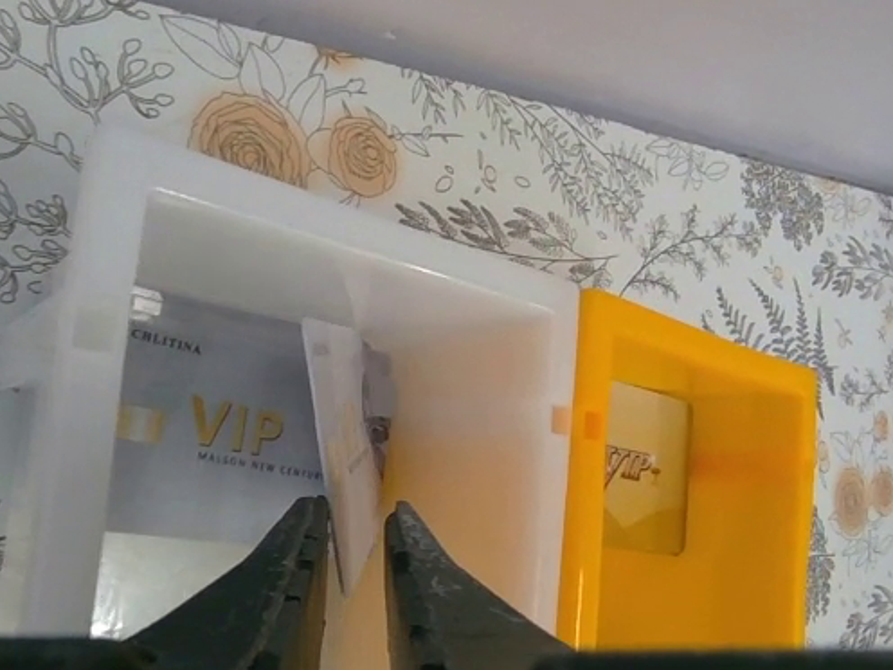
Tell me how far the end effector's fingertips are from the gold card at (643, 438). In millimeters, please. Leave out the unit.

149

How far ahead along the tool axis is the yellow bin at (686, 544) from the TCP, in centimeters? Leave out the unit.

6.1

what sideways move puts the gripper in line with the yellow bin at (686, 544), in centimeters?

right 11.7

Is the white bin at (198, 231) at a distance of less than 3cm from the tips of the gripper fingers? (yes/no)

no

